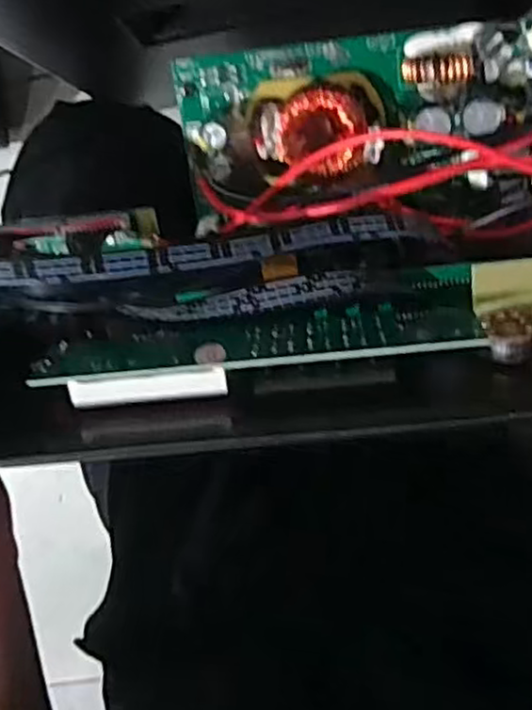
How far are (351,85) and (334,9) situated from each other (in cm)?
30.0

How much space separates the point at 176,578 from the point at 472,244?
10.49 inches

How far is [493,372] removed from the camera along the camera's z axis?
0.785ft

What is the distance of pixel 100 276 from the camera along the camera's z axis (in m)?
0.224

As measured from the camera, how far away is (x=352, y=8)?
0.523 metres

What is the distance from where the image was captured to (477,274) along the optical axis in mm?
239

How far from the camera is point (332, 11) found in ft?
1.728

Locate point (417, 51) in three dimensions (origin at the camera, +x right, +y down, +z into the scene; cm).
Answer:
(6.2, -12.3, 26.6)

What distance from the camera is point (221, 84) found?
0.912 feet

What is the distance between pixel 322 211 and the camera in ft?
0.842

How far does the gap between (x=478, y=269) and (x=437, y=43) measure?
9.8 cm

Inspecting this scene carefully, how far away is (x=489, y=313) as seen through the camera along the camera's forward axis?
9.47 inches

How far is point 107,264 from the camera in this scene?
0.223 meters

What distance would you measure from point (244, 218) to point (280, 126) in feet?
0.129

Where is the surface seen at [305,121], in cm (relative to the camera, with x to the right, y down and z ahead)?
(1.6, -9.3, 26.6)

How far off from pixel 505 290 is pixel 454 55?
0.101 meters

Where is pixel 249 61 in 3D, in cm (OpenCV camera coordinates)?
(-0.6, -12.1, 27.4)
